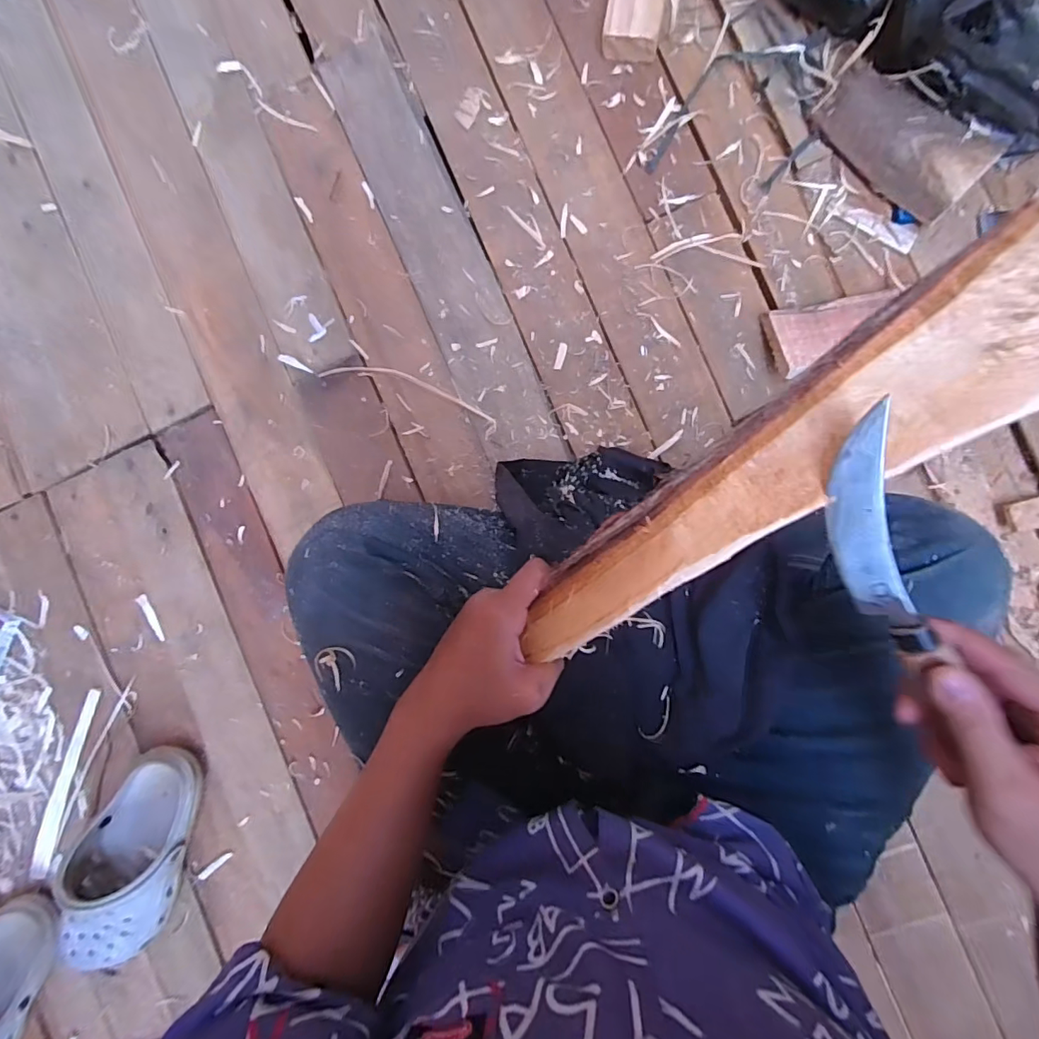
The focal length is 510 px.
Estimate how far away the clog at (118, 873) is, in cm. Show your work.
Edges: (202, 767), (61, 960)
True span ~ 28.0 cm
Span in the image = sqrt((202 - 61)**2 + (960 - 767)**2) = 239 px
Depth = focal length * true span / span in the image = 510 * 28.0 / 239 = 59.7 cm
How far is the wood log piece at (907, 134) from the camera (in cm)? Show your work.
Edges: (825, 95), (969, 191)
True span ~ 17.8 cm
Span in the image = sqrt((969 - 825)**2 + (191 - 95)**2) = 173 px
Depth = focal length * true span / span in the image = 510 * 17.8 / 173 = 52.5 cm
